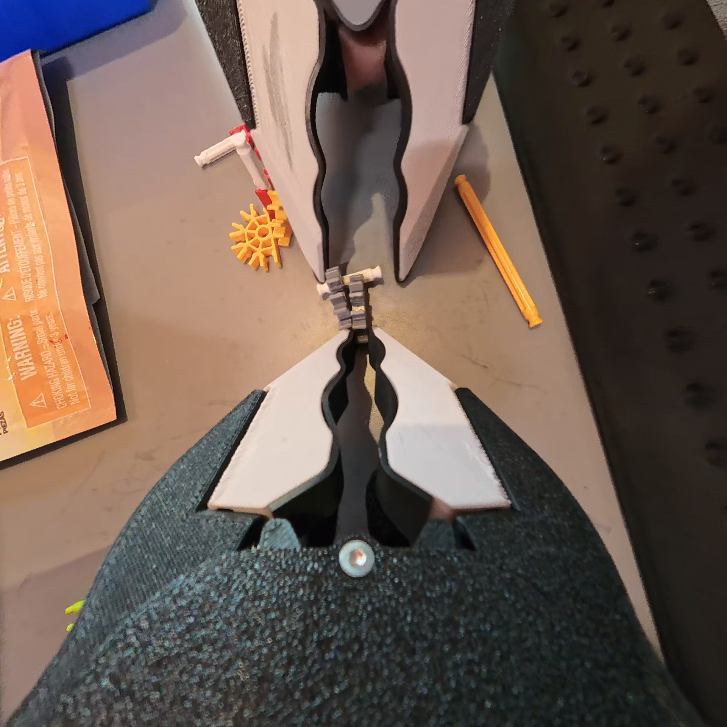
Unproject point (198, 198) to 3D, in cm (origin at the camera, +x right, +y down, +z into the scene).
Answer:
(-9.6, -9.5, 17.7)

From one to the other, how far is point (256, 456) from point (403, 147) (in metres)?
0.121

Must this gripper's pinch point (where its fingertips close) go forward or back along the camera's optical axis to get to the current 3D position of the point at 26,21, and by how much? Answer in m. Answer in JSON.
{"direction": "forward", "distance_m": 0.037}

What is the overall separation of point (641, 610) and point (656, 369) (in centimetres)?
9.8

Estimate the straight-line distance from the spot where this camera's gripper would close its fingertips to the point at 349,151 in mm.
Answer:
107

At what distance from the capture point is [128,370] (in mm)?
163

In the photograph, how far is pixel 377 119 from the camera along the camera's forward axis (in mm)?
174

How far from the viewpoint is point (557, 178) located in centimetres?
14.3

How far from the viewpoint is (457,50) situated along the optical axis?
9.8cm

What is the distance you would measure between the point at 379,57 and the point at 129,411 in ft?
0.659

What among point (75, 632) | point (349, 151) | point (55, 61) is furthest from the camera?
point (55, 61)

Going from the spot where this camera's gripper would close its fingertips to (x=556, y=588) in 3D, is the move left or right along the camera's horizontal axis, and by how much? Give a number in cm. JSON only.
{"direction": "right", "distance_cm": 3.2}

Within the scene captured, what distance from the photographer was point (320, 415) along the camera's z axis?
86mm

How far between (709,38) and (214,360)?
282 mm

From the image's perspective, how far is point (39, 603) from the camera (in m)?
0.147

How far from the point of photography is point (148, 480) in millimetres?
152

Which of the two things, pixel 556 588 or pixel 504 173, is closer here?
pixel 556 588

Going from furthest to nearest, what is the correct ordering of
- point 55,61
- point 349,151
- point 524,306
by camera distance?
1. point 55,61
2. point 349,151
3. point 524,306

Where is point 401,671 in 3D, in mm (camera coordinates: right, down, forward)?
(5, 40, 40)

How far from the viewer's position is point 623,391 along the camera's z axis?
0.126m

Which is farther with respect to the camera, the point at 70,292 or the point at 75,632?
the point at 70,292

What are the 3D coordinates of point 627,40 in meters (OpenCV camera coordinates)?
(0.126, -0.154, 0.145)

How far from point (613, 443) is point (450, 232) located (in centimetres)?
12.3

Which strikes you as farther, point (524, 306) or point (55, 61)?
point (55, 61)

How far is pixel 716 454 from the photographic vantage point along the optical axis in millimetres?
113

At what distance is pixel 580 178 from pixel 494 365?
92mm

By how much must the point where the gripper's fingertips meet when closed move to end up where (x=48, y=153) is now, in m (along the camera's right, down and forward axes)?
(-0.179, -0.104, 0.022)
